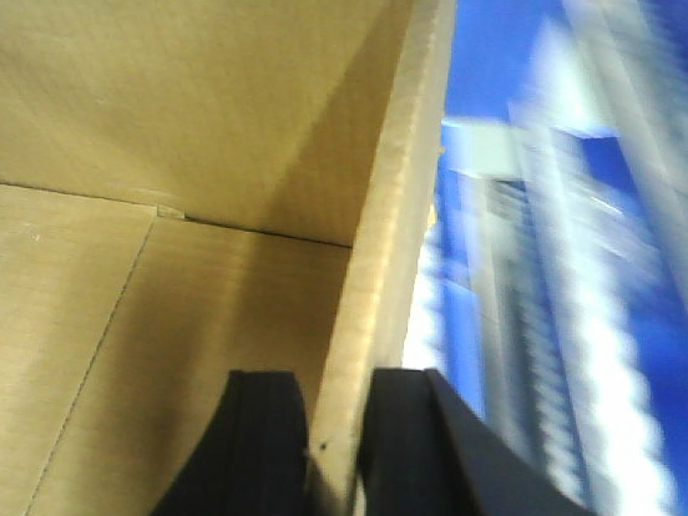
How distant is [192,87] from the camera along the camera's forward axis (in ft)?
0.81

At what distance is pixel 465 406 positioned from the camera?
0.326 feet

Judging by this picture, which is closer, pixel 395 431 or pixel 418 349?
pixel 395 431

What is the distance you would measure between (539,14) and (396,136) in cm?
49.3

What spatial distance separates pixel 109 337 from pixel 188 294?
0.05 m

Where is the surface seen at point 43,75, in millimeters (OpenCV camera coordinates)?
(-131, -80, 266)

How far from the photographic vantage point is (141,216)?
351 mm

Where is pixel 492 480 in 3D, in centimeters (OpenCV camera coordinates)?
(1.8, 2.8, 7.8)

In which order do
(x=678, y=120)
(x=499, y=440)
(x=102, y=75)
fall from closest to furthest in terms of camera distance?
(x=499, y=440)
(x=102, y=75)
(x=678, y=120)

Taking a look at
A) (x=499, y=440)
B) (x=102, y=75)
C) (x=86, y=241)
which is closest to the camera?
(x=499, y=440)

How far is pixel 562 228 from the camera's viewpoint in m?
0.52

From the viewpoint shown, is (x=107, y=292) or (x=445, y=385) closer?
(x=445, y=385)

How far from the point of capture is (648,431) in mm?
386

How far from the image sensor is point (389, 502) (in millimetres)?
81

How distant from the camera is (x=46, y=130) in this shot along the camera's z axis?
294 mm

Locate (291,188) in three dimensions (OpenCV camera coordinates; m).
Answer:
(-0.026, -0.034, 0.305)

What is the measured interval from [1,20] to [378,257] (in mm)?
220

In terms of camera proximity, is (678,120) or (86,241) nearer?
(86,241)

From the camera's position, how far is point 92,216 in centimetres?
34.8

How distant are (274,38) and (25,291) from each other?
202mm

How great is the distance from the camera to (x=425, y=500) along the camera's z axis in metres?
0.08

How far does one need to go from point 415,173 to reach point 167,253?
22.7cm

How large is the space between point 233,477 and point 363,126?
8.18 inches
